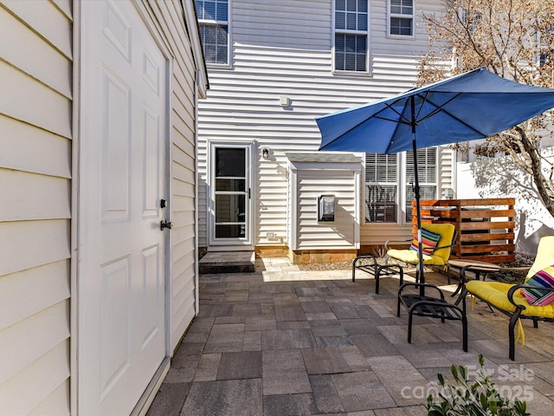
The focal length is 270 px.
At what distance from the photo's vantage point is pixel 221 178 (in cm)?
550

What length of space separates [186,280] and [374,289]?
8.61 feet

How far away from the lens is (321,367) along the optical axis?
201 centimetres

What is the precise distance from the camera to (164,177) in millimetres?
2090

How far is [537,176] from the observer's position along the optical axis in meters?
4.07

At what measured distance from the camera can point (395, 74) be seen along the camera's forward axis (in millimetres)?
5844

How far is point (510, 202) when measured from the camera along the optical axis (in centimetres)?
455

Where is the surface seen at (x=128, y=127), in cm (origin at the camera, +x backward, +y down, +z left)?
(-152, -46, 85)

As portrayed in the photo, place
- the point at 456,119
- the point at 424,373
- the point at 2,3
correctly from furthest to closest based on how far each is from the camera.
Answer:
1. the point at 456,119
2. the point at 424,373
3. the point at 2,3

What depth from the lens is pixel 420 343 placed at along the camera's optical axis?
7.68ft

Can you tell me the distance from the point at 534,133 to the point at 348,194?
3204 mm

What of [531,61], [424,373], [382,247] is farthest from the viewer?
[382,247]

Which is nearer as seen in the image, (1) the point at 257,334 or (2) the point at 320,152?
(1) the point at 257,334

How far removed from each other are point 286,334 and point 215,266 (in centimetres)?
238

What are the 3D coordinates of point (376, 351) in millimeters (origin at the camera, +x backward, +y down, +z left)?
(-2211, 1194, -826)

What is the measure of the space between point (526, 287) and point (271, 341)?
83.7 inches

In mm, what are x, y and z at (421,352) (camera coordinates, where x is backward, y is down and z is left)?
(-2197, 1194, -1201)

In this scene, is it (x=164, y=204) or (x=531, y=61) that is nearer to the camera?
(x=164, y=204)

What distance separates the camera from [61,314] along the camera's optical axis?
39.7 inches

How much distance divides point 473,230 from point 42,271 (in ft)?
18.6

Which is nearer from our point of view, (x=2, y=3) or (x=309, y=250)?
(x=2, y=3)

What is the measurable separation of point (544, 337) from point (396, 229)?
3454 mm

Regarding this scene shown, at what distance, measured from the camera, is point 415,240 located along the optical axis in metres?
4.26
